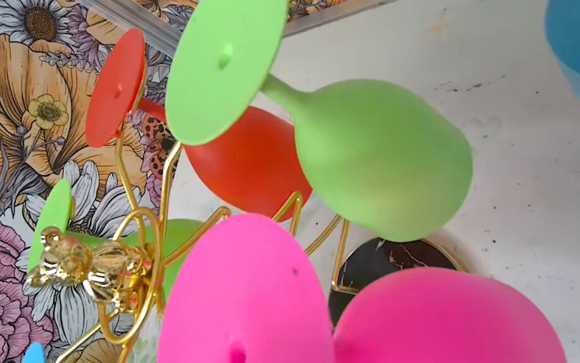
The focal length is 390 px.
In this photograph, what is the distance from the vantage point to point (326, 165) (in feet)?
0.672

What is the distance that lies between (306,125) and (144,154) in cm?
70.1

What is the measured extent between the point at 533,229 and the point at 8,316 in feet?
2.584

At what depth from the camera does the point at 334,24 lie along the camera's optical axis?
595 mm

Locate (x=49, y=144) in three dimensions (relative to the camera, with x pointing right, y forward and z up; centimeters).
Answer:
(-44.5, 68.7, 6.2)

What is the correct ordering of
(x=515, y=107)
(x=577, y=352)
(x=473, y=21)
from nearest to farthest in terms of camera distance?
(x=577, y=352) → (x=515, y=107) → (x=473, y=21)

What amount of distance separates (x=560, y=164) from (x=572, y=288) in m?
0.095

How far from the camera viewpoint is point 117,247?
0.186 m

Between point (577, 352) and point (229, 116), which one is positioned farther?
point (577, 352)

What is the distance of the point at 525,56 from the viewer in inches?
15.57

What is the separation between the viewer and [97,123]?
248mm

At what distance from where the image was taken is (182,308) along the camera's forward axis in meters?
0.115

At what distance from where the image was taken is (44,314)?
68.6 centimetres

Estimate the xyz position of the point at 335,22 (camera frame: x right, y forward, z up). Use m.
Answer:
(0.061, 0.597, 0.215)

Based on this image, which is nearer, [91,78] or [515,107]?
[515,107]

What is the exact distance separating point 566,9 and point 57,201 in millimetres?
330

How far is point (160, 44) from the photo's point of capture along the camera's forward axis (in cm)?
82.9
